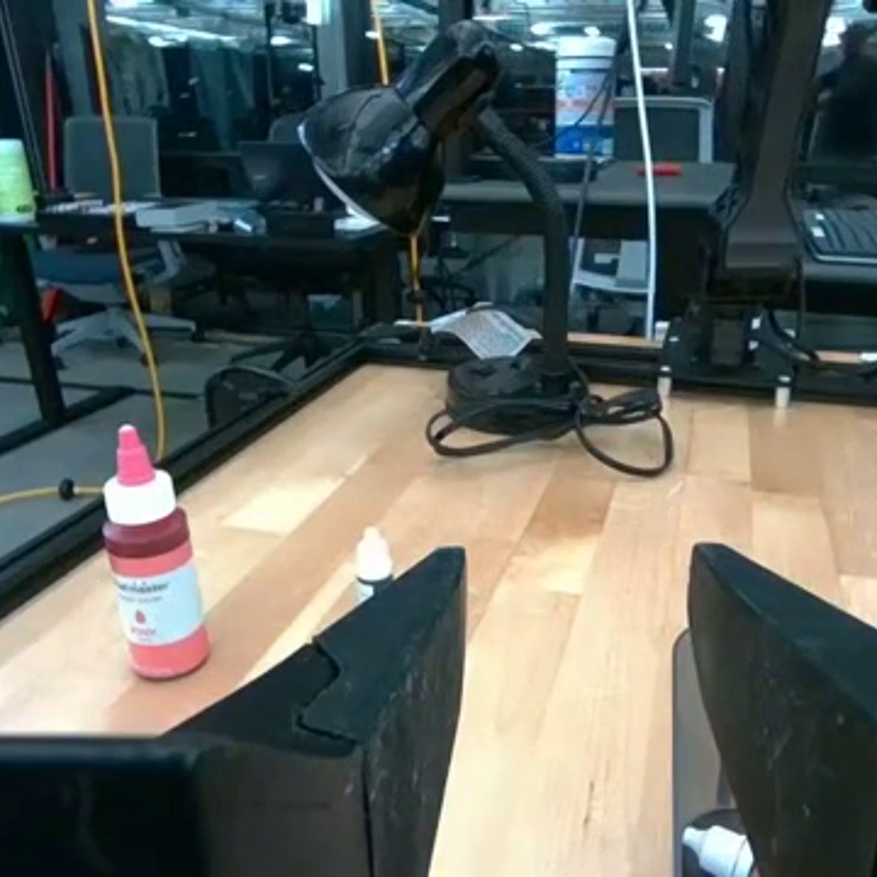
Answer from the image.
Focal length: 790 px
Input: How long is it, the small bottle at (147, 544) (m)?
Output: 0.118 m
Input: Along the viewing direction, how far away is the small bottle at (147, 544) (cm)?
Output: 34.0 cm
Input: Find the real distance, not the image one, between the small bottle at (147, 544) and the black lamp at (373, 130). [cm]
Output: 39.8 cm
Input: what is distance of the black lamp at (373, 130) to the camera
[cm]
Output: 61.0 cm
